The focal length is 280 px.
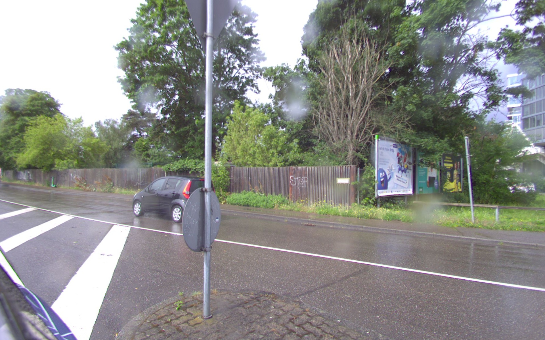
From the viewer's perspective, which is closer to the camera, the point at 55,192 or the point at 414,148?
the point at 414,148

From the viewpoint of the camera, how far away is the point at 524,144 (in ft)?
68.6

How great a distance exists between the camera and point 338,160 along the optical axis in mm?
13489

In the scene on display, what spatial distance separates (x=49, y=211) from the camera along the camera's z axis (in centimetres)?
1184

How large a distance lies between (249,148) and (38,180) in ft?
114

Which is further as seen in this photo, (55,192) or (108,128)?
(108,128)

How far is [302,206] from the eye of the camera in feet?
43.1

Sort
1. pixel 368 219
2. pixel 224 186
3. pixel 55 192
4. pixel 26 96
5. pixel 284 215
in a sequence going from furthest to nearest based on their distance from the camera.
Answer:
pixel 26 96, pixel 55 192, pixel 284 215, pixel 368 219, pixel 224 186

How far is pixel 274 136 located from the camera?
16686 mm

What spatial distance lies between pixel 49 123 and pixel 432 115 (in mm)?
39853

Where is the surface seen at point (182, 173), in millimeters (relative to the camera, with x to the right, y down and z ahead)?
(-5732, 283, 18978)

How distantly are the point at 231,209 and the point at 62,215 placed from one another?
21.3 ft

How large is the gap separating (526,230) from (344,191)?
19.4ft

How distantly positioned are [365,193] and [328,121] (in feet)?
11.6

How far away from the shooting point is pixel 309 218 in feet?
42.8

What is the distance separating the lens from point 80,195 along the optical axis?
73.8ft

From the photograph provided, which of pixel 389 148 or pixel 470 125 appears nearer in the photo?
pixel 389 148

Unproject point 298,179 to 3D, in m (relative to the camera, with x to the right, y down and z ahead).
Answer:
(1.44, 0.51, 13.63)

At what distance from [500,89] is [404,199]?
629cm

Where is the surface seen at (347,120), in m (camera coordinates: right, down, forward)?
(4.06, -2.43, 14.43)

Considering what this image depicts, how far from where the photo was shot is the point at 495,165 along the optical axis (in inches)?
785

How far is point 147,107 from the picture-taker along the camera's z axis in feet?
87.1

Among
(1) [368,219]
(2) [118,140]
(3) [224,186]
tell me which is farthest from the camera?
(2) [118,140]
